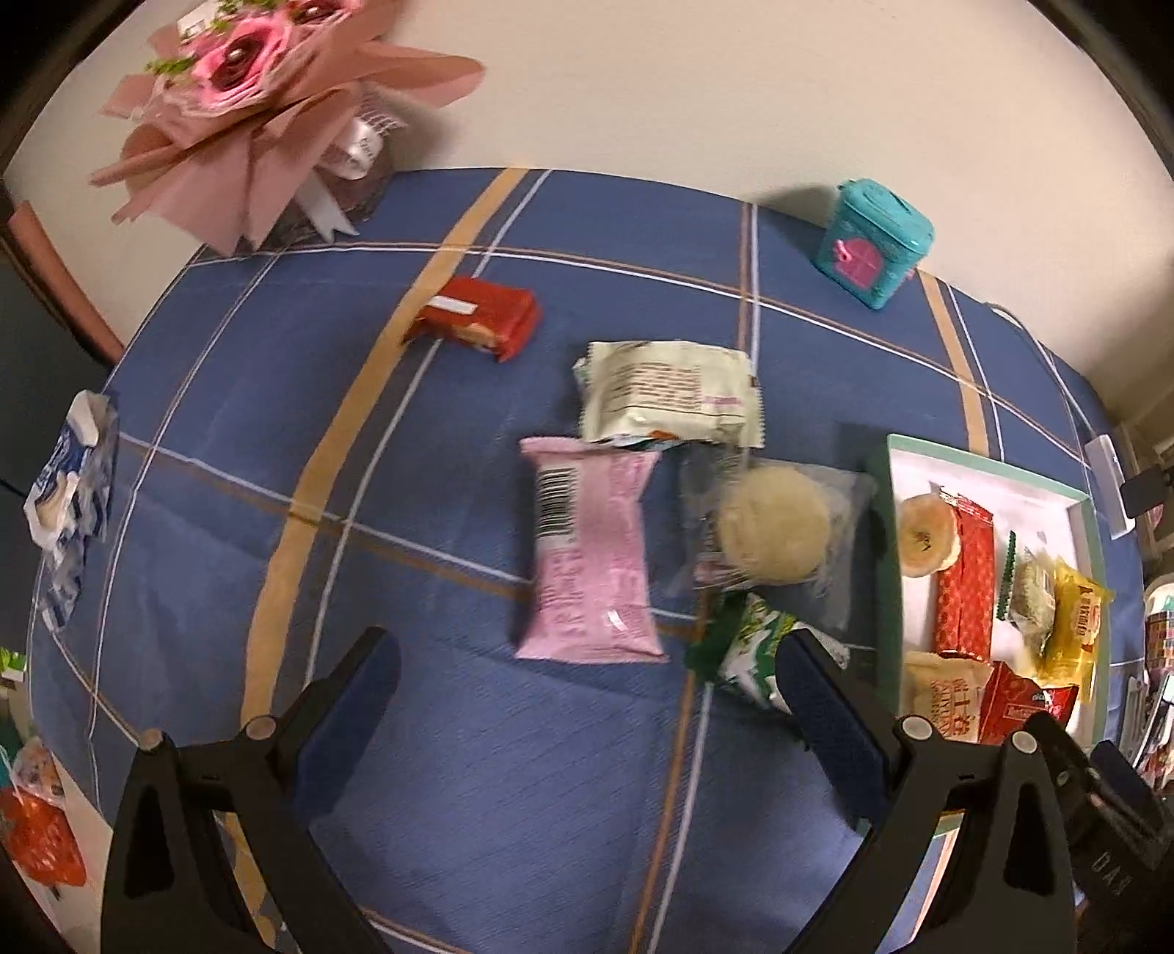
Looking at the front of a transparency of this image, is the red packet at (963, 621) on the left or right of the pink packet at (593, 614)?
(1) left (2) right
Answer: 2
To put the red packet at (963, 621) at the image centre by sliding the object itself, should it move right or left?
(1) left (2) right
Answer: 1
Viewed in portrait after a clockwise quarter-turn, does the teal toy box at (874, 240) lie toward the top or bottom?
(1) top (2) bottom
Answer: 2
